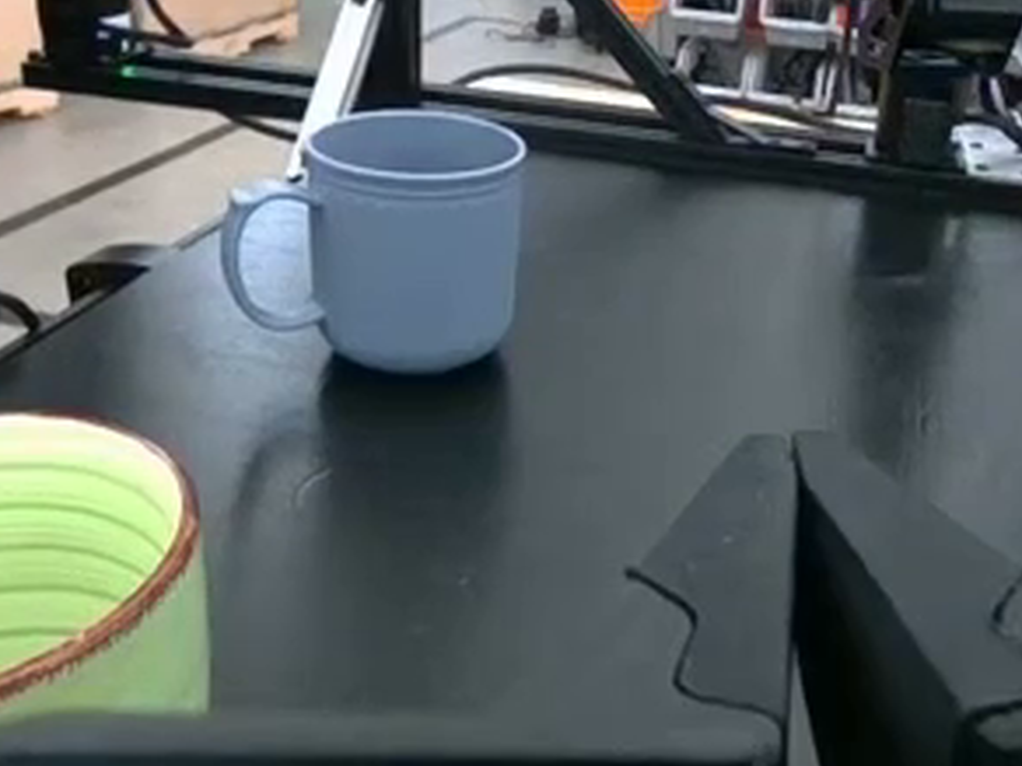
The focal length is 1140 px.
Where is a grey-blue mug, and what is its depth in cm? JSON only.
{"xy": [407, 190], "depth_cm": 42.2}
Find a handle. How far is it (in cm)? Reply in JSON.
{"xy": [236, 281], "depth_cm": 44.8}
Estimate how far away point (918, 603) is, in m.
0.07
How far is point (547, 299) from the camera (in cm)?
54.7
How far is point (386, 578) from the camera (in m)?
0.35
